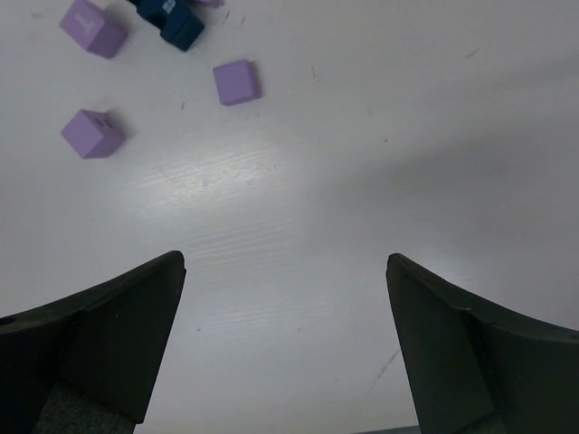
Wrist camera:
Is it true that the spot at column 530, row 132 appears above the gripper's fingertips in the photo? Yes.
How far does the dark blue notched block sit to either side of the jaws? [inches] 3.5 inches left.
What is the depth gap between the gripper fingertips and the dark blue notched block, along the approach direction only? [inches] Around 7.9 inches.
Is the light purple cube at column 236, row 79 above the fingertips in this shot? Yes.
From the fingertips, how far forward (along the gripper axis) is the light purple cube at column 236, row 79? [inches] Around 7.2 inches.
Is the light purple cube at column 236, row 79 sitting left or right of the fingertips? Left.
